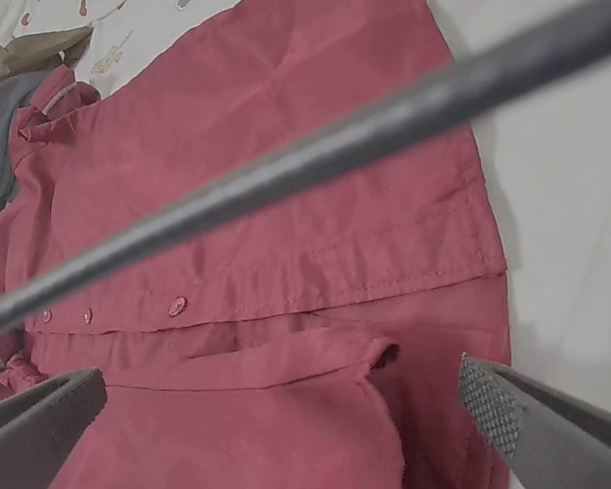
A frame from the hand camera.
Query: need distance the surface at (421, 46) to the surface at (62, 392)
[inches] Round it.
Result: 7 inches
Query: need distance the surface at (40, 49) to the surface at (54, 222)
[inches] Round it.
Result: 18 inches
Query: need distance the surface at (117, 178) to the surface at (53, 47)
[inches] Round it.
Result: 20 inches
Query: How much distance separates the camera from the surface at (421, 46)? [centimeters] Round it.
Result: 15 centimeters
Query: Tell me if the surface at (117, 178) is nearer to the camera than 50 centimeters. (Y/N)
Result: Y
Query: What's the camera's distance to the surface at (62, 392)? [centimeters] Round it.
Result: 8 centimeters
